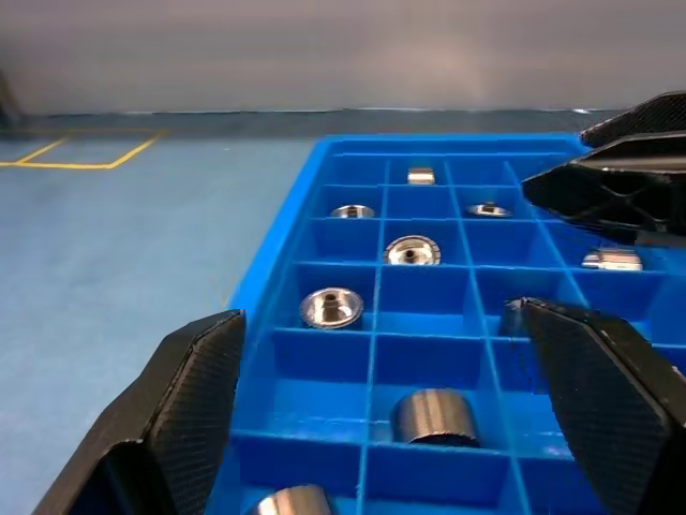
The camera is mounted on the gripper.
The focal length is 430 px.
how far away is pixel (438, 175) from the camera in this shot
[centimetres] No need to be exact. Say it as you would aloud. Thirty-seven centimetres.
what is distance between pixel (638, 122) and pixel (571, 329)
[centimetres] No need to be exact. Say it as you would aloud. Twelve centimetres.
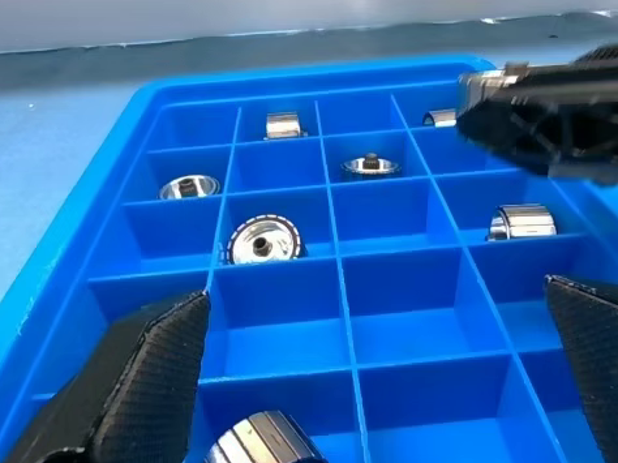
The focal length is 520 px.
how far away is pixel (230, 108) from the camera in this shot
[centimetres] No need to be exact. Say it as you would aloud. Thirty-four centimetres.
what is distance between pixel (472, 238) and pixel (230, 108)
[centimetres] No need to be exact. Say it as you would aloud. Seventeen centimetres.
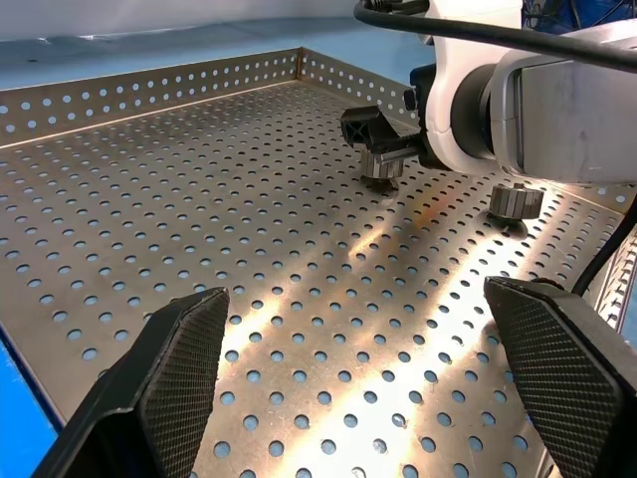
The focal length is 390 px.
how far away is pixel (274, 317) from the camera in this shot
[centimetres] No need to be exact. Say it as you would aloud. Twenty-one centimetres.
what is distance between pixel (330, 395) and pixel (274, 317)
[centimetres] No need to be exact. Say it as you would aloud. Five centimetres.
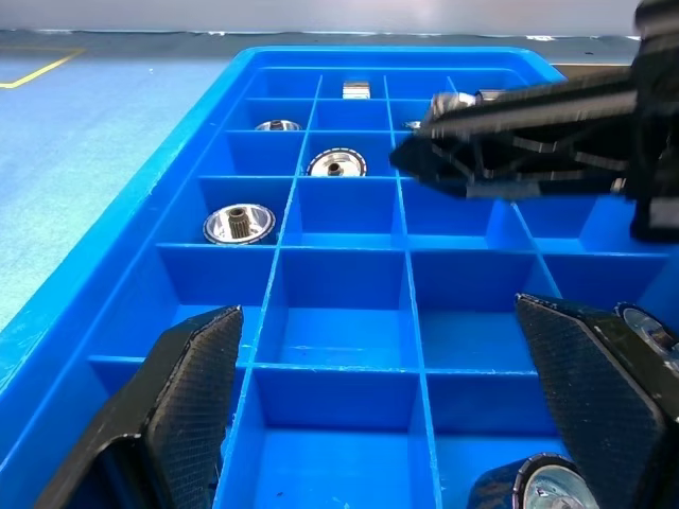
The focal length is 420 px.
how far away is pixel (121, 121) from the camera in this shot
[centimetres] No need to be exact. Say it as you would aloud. Thirty-seven centimetres.
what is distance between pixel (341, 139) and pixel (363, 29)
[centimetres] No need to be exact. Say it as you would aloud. Forty-one centimetres.
